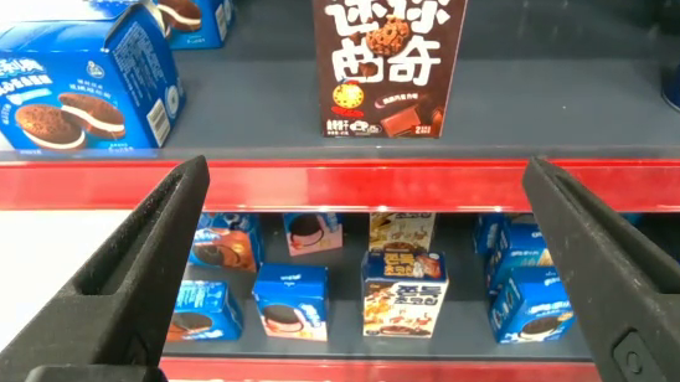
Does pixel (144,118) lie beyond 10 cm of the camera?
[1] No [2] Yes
2
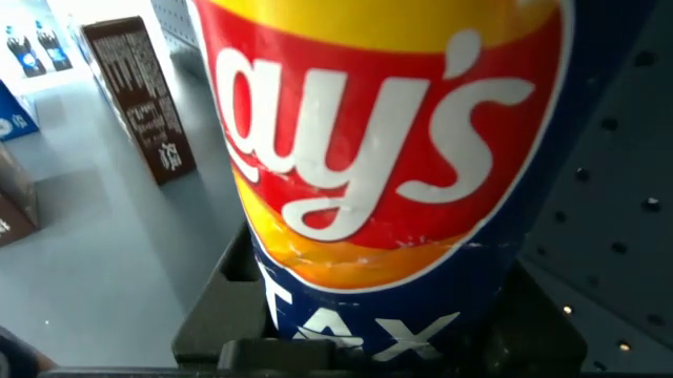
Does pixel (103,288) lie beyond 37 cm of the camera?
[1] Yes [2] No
2
